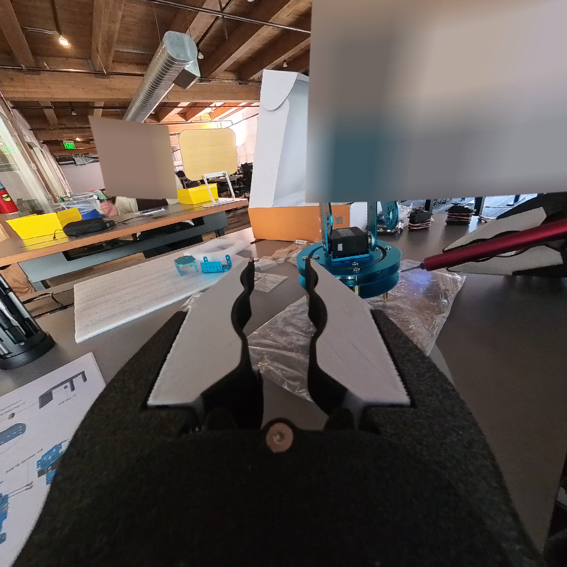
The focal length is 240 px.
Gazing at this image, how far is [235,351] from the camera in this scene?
0.08 m

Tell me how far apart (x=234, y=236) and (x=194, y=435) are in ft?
2.38

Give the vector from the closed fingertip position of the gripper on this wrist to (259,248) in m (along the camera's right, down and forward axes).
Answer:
(-0.059, -0.073, 0.439)

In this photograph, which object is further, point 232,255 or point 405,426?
point 232,255

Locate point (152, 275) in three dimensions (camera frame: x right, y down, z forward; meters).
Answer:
(-0.281, -0.016, 0.510)

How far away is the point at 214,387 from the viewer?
0.07 meters

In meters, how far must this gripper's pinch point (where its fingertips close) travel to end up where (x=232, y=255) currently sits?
0.42

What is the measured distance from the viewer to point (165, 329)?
0.08 m

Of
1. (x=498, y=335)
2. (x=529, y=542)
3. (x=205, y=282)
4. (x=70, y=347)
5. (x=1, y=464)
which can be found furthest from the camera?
(x=205, y=282)

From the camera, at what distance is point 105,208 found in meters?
1.73

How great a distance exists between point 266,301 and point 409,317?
191 mm

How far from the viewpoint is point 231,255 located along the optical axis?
1.811ft

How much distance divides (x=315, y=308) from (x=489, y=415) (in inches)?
6.84

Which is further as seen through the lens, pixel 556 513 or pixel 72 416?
pixel 72 416

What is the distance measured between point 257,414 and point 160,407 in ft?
0.52

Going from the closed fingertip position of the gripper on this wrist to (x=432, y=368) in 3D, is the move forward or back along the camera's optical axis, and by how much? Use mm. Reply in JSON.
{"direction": "back", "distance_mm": 81}

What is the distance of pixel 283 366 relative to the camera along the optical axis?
240 mm

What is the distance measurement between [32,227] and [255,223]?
4.455 ft

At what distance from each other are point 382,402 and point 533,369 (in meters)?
0.23

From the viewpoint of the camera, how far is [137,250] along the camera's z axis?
121.7 cm

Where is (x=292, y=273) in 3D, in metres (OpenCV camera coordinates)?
(0.016, -0.019, 0.438)

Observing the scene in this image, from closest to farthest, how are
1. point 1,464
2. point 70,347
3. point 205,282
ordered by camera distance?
1. point 1,464
2. point 70,347
3. point 205,282

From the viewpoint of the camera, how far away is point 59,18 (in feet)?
12.52

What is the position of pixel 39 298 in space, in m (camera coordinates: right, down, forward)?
(-0.502, 0.031, 0.489)

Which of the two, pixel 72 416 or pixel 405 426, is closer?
pixel 405 426

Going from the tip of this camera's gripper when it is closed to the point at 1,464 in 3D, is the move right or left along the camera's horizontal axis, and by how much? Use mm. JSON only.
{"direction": "left", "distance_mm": 223}

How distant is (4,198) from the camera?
5.895 feet
